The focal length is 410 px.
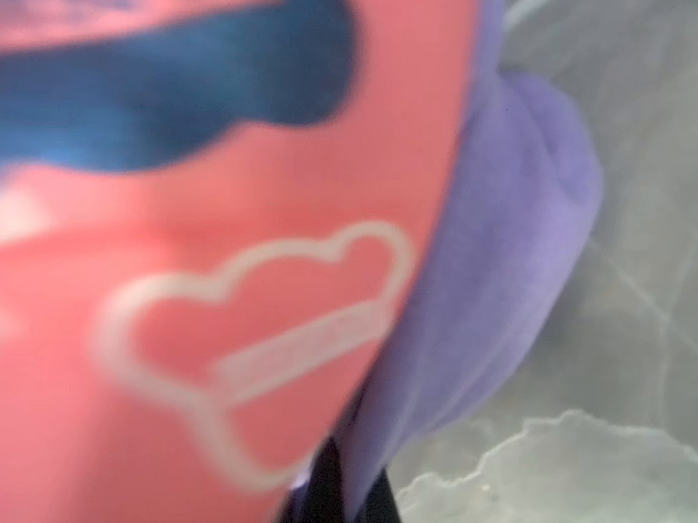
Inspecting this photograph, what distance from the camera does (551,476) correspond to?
0.361ft

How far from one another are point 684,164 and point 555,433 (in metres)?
0.07

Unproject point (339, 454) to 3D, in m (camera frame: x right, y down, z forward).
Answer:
(-0.002, 0.036, 0.086)

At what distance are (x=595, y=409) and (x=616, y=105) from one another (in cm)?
6.6

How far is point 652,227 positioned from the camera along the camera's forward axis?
88 millimetres

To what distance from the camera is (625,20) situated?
8.5 centimetres

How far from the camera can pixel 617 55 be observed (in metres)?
0.09

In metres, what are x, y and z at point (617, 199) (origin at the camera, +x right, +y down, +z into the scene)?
(0.060, -0.013, 0.091)

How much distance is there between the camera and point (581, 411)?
0.339ft

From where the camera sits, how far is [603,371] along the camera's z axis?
99 mm

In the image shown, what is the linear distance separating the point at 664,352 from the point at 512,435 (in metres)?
0.04

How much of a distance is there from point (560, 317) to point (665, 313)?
2.1 centimetres

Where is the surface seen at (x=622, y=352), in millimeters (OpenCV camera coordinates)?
(62, 19, 95)

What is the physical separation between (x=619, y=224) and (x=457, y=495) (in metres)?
0.09

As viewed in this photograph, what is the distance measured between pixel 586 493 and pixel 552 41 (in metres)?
0.10

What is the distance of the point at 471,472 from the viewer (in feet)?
0.41

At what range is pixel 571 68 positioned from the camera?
93 mm

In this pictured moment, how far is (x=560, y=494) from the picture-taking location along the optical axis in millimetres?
109
